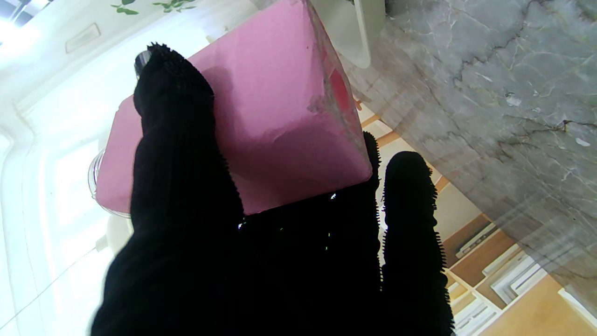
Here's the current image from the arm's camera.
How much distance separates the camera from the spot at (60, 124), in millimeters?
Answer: around 729 mm
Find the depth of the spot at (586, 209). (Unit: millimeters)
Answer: around 205 mm
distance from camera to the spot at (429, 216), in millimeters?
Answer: around 105 mm
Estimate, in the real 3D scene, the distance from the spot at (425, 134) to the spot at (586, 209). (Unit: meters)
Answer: around 0.197 m
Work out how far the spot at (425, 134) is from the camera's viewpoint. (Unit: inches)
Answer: around 14.8 in
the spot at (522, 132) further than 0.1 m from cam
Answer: yes
